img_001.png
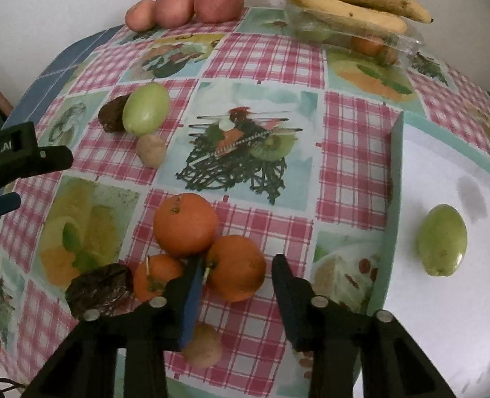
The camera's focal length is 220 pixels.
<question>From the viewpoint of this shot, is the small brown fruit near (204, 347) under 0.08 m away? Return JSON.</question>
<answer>{"estimate": false}</answer>
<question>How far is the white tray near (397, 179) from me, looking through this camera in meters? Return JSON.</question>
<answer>{"estimate_m": 0.125}</answer>
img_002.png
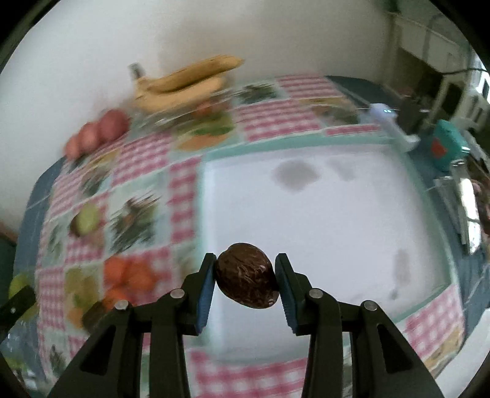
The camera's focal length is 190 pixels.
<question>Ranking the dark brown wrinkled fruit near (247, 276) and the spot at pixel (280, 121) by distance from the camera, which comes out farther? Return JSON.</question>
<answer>{"estimate": "spot at pixel (280, 121)"}</answer>
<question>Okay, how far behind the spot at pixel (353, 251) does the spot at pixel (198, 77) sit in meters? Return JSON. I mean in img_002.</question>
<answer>{"estimate_m": 0.098}</answer>
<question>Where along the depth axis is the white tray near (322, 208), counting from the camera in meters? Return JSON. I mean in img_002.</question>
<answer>{"estimate_m": 0.210}</answer>
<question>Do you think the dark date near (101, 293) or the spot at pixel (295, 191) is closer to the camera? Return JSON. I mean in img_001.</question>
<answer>{"estimate": "dark date near (101, 293)"}</answer>
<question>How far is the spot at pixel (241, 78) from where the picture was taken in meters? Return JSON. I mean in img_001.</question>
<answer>{"estimate_m": 0.201}</answer>
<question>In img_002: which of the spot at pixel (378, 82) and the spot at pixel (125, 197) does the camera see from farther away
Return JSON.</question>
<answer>{"estimate": "spot at pixel (378, 82)"}</answer>
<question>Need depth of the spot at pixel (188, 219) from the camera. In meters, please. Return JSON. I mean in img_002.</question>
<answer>{"estimate_m": 0.229}</answer>
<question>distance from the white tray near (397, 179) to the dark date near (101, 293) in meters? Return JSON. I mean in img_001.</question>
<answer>{"estimate_m": 0.209}</answer>
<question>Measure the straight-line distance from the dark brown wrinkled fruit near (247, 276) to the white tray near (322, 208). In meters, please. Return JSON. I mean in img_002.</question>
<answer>{"estimate_m": 0.147}</answer>
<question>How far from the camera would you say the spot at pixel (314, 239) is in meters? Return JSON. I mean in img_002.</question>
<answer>{"estimate_m": 0.195}</answer>
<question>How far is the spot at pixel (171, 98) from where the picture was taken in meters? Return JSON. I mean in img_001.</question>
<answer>{"estimate_m": 0.201}</answer>
